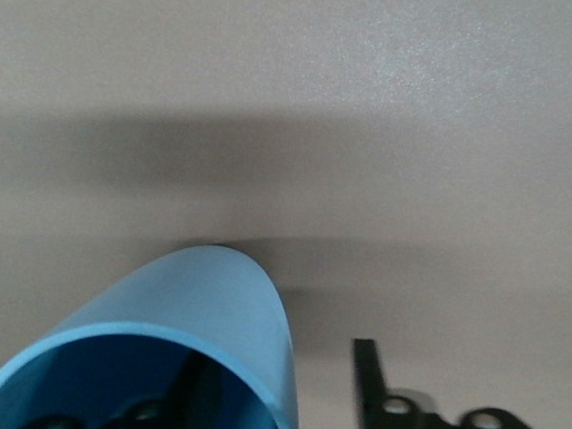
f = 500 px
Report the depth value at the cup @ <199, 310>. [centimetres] ~13.3 cm.
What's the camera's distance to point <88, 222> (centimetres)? ~21.2 cm.
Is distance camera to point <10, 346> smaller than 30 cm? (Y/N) Y.
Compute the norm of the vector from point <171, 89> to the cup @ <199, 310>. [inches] ~4.0 in.
